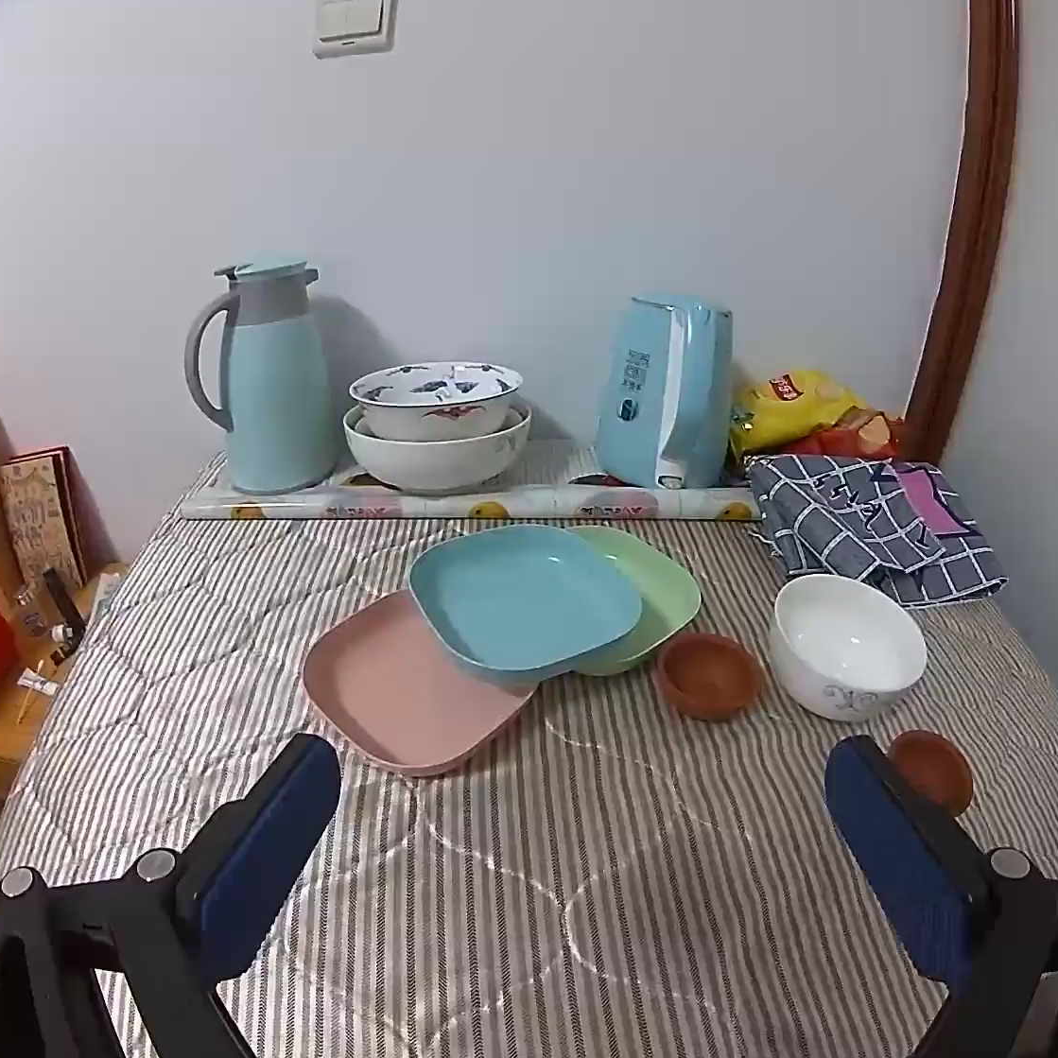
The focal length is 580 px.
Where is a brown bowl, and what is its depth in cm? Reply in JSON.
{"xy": [708, 674], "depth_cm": 40.0}
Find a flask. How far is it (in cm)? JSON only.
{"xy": [268, 381], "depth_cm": 48.6}
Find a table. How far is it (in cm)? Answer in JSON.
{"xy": [500, 958], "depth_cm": 24.1}
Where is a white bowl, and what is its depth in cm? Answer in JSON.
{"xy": [847, 646], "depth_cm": 41.5}
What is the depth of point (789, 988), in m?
0.23
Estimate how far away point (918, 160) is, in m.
0.53
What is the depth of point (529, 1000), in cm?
22.4
